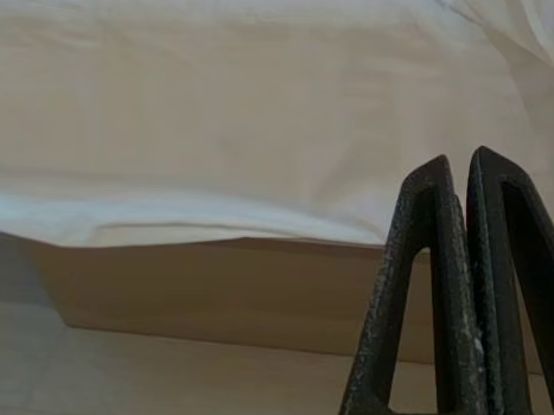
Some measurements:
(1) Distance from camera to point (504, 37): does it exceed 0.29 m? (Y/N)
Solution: Y
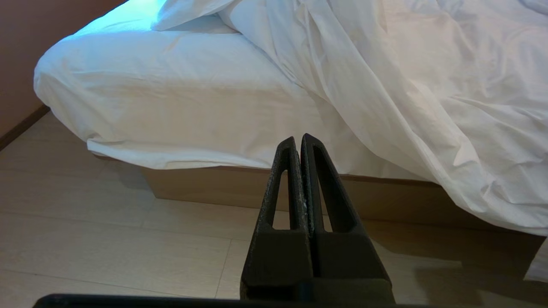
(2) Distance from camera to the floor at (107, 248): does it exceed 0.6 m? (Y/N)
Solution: Y
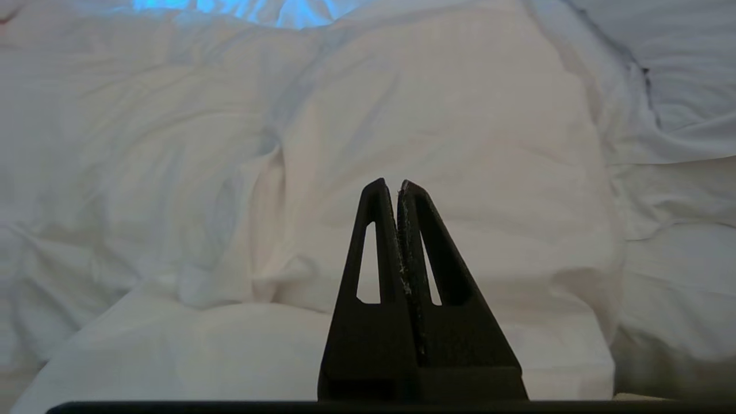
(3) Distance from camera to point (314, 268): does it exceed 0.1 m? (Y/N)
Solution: Y
